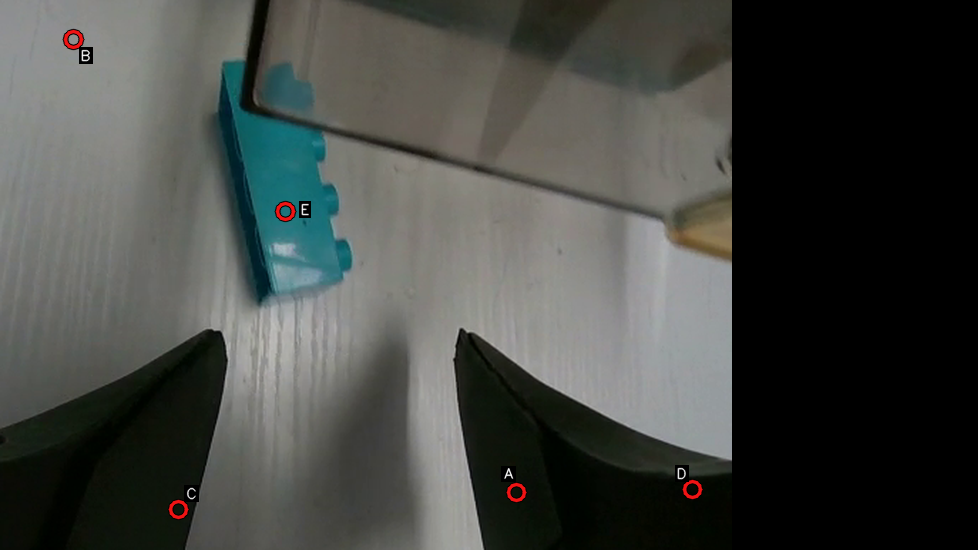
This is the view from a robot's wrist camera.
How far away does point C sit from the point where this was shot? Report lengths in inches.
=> 4.4 in.
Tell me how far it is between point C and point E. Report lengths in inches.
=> 2.9 in.
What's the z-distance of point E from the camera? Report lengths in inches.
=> 5.7 in.
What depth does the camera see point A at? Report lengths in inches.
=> 3.6 in.
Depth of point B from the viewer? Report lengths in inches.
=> 6.5 in.
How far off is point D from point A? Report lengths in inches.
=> 2.1 in.
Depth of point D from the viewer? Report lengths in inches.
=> 1.7 in.
